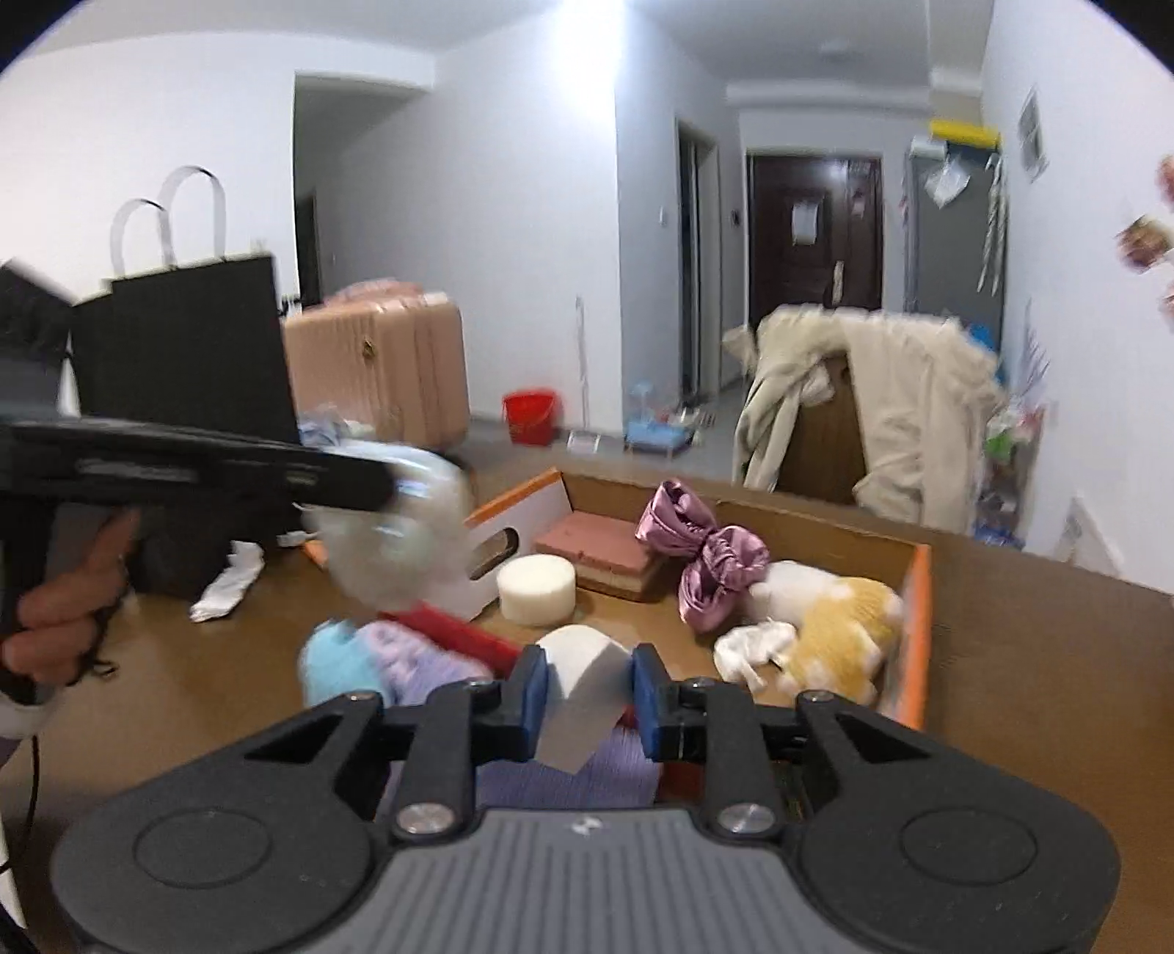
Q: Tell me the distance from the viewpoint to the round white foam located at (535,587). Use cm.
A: Around 40.1 cm
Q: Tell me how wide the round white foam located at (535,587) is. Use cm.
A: Around 5.8 cm
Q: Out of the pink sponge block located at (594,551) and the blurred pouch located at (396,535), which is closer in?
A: The blurred pouch
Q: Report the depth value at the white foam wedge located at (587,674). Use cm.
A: Around 13.4 cm
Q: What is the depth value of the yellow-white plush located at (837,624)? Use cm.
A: Around 30.9 cm
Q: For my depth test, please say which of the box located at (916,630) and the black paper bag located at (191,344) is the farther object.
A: The black paper bag
